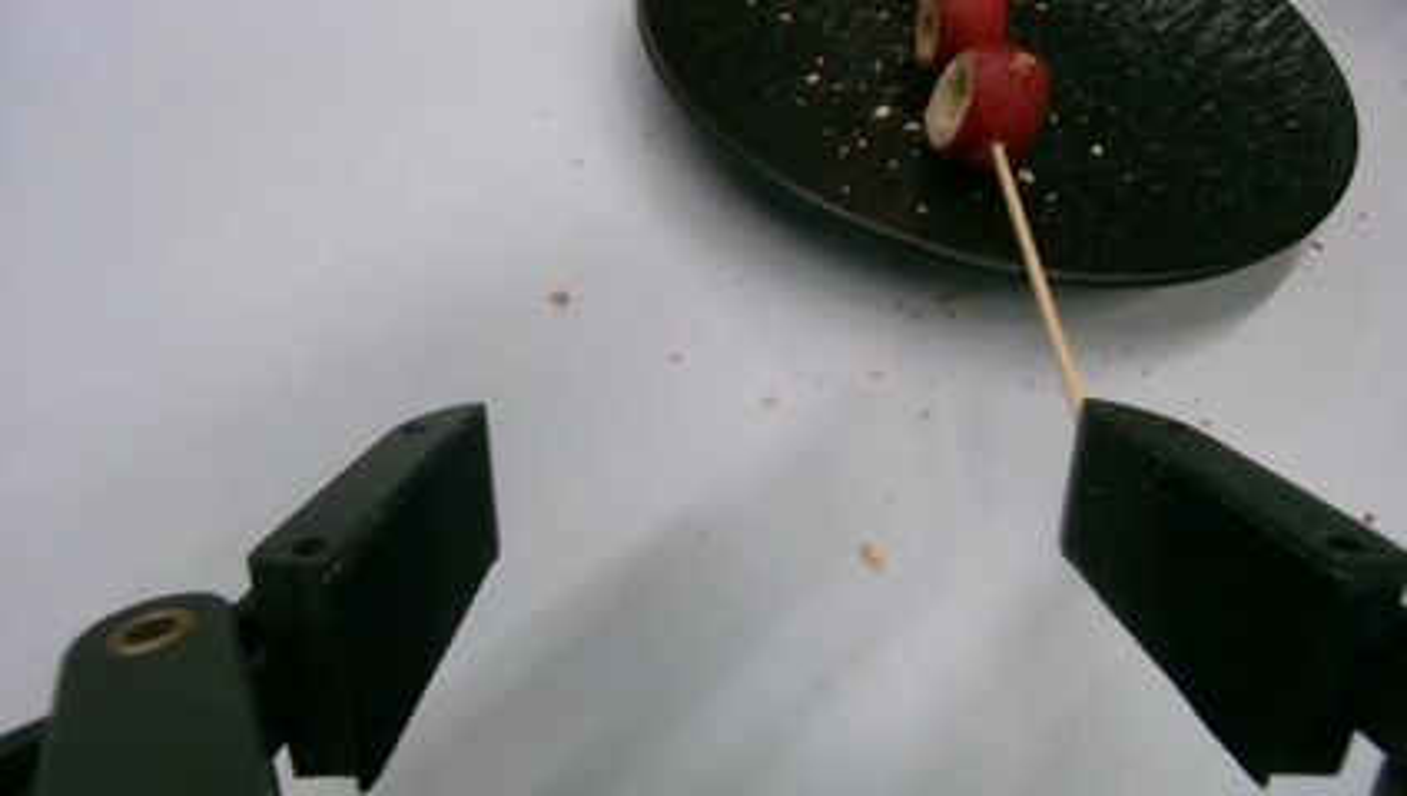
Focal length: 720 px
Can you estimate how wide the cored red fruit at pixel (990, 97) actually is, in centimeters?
3.0 cm.
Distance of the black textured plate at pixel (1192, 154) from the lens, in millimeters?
201 mm.
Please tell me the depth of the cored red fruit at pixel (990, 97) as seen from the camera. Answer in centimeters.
17.6 cm.
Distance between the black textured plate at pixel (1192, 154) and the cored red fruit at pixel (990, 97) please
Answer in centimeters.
7.2 cm.
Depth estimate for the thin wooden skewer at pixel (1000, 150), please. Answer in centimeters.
17.9 cm.
